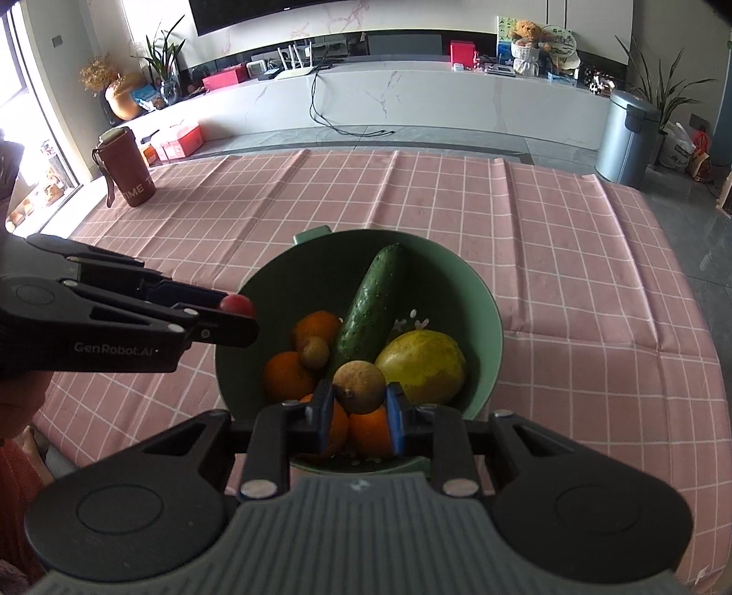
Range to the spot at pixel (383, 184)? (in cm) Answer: Approximately 46.8 centimeters
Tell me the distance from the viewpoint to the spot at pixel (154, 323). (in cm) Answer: Approximately 11.8 centimeters
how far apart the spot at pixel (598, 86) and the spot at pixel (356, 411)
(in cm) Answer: Approximately 185.6 centimeters
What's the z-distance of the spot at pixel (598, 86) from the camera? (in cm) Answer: Approximately 108.6 centimeters
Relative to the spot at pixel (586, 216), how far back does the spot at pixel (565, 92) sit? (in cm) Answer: Approximately 76.5 centimeters
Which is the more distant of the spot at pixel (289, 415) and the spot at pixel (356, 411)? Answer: The spot at pixel (356, 411)
